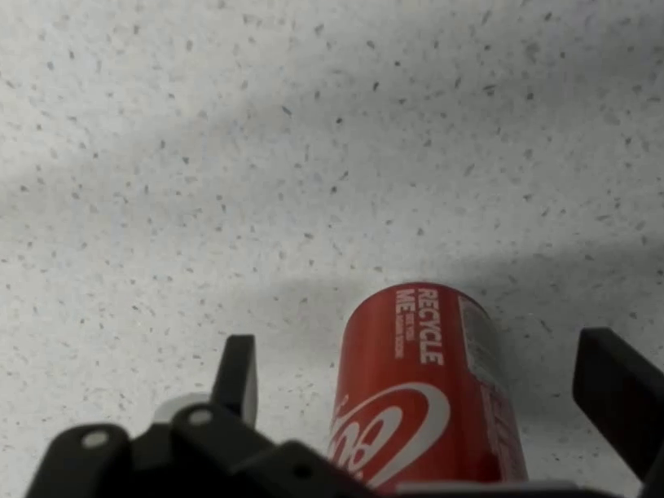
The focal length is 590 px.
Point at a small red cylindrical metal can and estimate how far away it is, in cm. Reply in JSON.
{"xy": [423, 425], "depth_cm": 15.9}
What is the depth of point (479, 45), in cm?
17.2
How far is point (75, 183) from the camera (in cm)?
21.3
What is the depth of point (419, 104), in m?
0.183
